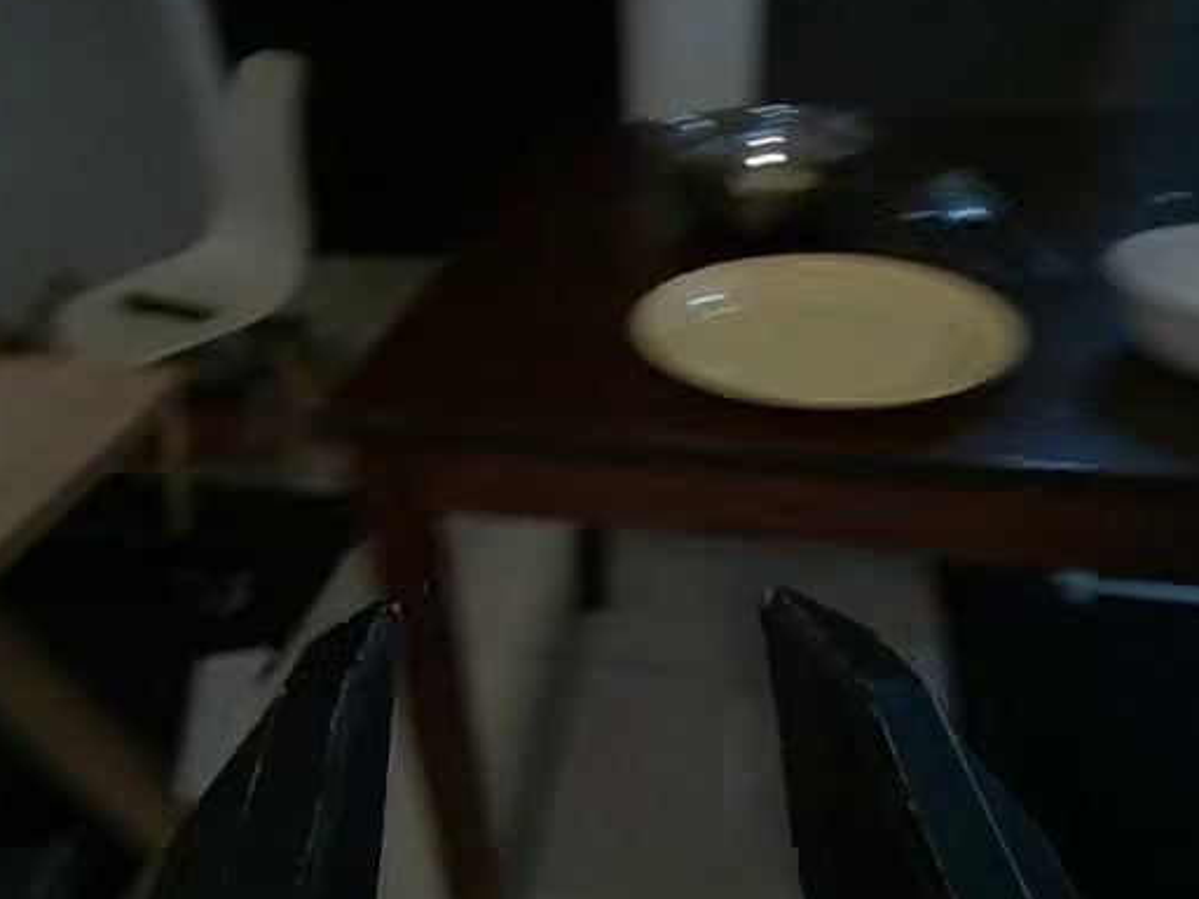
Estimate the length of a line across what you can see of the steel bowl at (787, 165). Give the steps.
Actual size ≈ 12.8 cm
Opposite edges: (679, 179), (858, 157)
Size in pixels = √((858 − 679)² + (179 − 157)²) = 180 px
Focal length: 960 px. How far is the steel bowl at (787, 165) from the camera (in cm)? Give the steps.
Distance from the camera = focal length × actual size ÷ size in pixels = 960 × 12.8 ÷ 180 = 68.3 cm
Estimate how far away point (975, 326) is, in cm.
53.7
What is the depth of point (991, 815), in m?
0.07
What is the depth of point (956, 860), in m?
0.07
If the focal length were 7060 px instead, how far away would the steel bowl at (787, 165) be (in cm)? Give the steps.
Distance from the camera = focal length × actual size ÷ size in pixels = 7060 × 12.8 ÷ 180 = 502.0 cm
